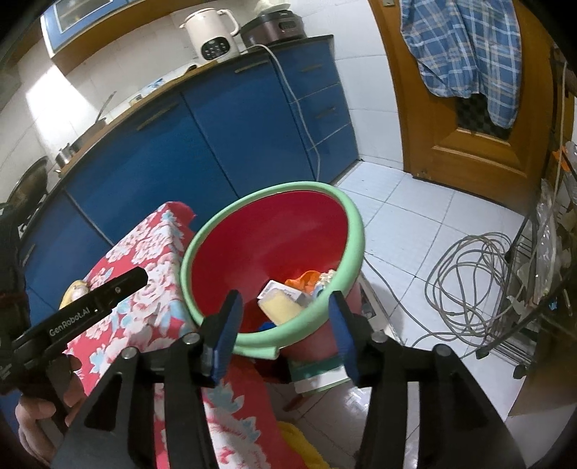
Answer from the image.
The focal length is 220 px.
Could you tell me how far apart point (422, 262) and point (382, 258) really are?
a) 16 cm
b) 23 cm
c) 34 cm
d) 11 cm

a)

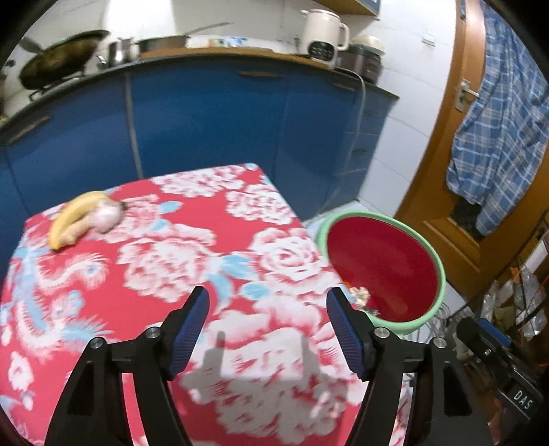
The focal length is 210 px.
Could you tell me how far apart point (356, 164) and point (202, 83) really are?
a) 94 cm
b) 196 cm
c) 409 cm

a)

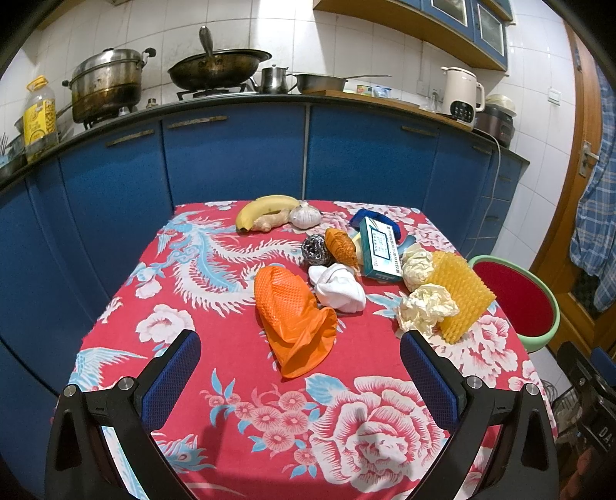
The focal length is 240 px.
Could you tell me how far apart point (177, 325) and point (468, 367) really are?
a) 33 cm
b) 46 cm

a)

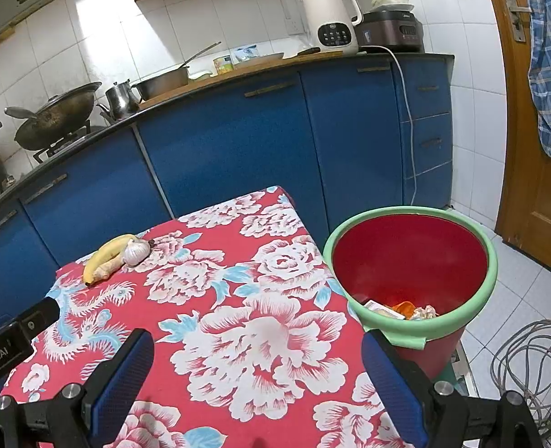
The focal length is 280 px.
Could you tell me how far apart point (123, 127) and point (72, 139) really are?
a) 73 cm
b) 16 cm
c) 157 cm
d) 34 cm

d)

